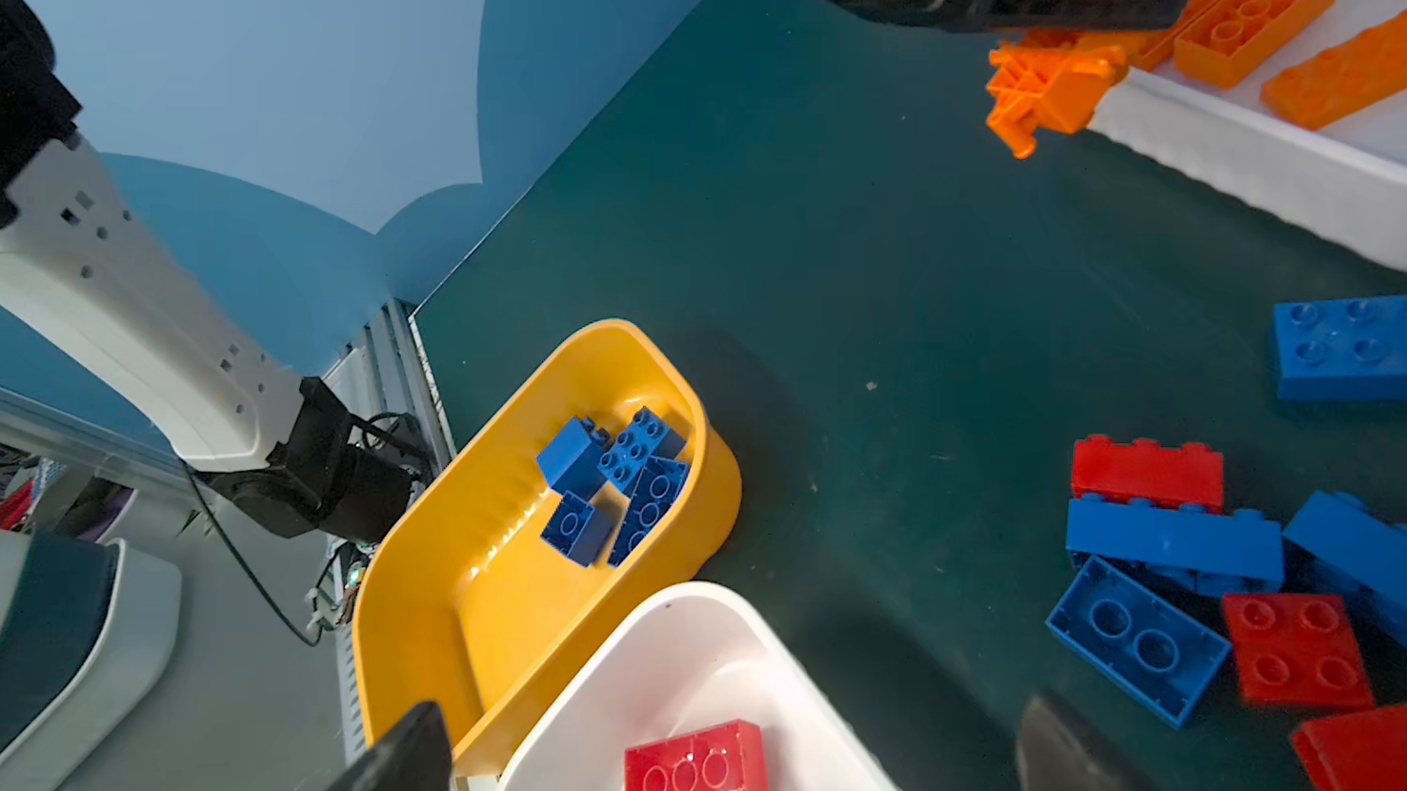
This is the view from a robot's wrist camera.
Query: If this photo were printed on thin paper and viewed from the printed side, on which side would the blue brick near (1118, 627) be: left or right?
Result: right
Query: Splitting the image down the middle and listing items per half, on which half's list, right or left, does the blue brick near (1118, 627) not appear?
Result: left
